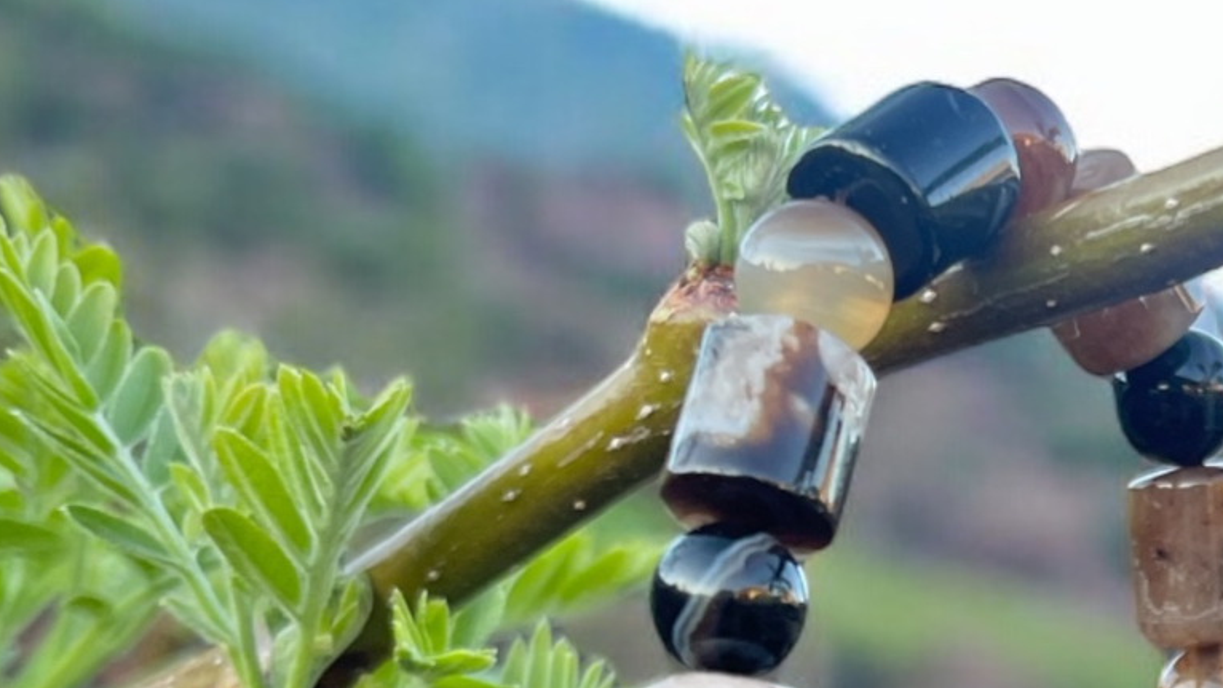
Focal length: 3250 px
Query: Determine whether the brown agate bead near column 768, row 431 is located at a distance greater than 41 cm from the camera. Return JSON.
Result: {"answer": false}
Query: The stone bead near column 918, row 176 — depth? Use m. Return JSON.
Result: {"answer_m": 0.181}
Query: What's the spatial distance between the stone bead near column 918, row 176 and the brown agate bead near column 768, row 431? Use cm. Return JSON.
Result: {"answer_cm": 1.7}
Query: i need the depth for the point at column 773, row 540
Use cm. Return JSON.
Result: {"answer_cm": 18.6}
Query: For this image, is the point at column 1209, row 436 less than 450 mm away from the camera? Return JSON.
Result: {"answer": true}
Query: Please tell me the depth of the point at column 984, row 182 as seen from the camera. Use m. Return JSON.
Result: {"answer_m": 0.182}
